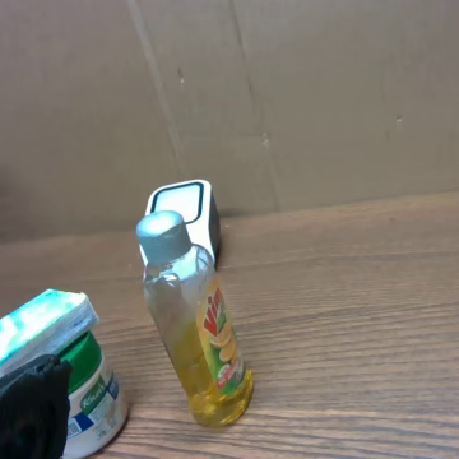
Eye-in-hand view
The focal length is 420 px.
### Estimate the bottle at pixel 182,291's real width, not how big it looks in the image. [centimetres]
4.7

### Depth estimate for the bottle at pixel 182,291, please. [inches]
10.3

